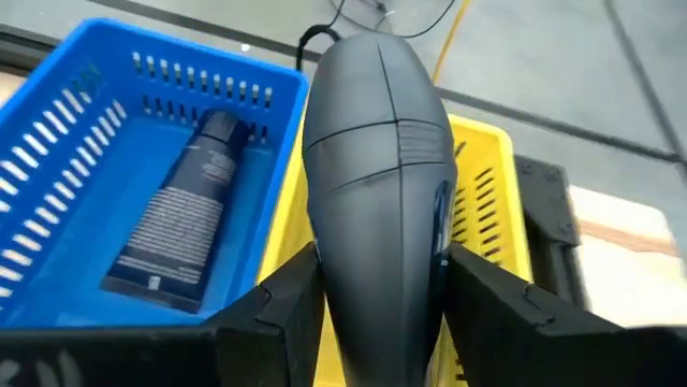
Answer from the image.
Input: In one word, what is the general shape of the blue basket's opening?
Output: Rectangular
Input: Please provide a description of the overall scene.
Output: A smooth, dark grey object is held between two black gripper fingers in the foreground. Behind it are a blue plastic basket containing a dark container with printed text and a yellow plastic basket with slotted sides. The baskets rest on a grey surface crossed by dark lines, with cables visible near the top.
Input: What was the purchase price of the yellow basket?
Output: The price of the yellow basket cannot be determined from the photo.
Input: Of the spot at (42, 138) and the spot at (494, 27), which has the smaller depth? Tell me briefly.
Output: The spot at (42, 138), I think.
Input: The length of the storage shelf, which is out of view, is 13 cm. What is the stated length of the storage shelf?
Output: It is 13 cm.
Input: The spot at (57, 20) is it farther from camera than the spot at (421, 231)?
Output: Yes.
Input: Check which of the spot at (500, 24) and the dark tube at (177, 231) is farther from the camera. Tell me briefly.
Output: Probably the spot at (500, 24).
Input: I'm trying to figure out how much farther back the blue bin at (64, 161) is than the dark grey bottle at (375, 140). Any idea in cm? Tell me briefly.
Output: The blue bin at (64, 161) is 9.1 centimeters farther back.
